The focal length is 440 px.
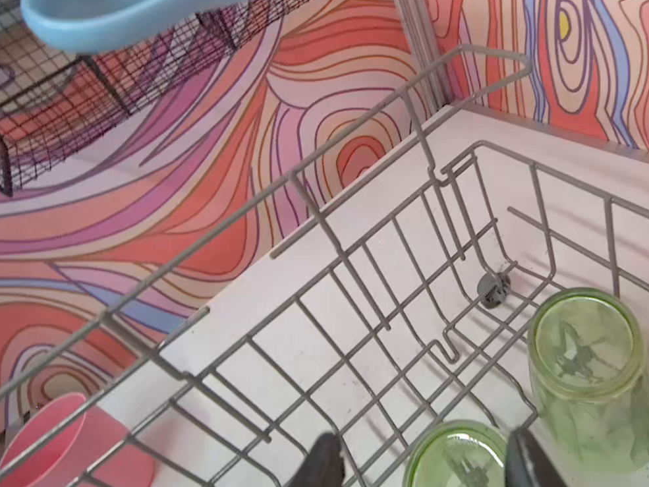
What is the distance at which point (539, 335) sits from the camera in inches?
9.63

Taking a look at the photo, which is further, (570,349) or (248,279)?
(248,279)

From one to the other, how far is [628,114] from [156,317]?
0.69m

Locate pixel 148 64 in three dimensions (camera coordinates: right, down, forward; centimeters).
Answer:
(-20.3, -20.3, 56.6)

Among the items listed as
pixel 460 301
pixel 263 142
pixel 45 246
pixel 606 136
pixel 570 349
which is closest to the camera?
pixel 570 349

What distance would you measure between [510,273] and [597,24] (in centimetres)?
29.1

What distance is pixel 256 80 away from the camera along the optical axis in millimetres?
638

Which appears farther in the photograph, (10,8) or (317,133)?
(317,133)

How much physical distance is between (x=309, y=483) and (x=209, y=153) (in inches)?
24.04

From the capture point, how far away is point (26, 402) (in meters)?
0.68

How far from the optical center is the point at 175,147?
63.0 cm

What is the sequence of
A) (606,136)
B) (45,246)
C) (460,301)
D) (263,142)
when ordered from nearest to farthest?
(460,301), (606,136), (45,246), (263,142)

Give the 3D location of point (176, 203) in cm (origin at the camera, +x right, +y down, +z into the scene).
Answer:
(-19.5, -5.5, 66.1)

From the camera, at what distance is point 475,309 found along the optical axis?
1.434 ft

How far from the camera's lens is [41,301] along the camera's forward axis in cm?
63.5

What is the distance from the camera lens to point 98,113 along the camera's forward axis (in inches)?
22.17

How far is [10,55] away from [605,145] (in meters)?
0.67

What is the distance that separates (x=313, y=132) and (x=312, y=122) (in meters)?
0.01

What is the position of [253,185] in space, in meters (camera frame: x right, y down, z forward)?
(-0.101, -0.085, 0.701)

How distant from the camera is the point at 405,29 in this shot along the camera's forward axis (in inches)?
27.69

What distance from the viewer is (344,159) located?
2.472ft

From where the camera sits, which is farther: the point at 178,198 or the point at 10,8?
the point at 178,198

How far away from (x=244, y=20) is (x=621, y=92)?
1.565ft
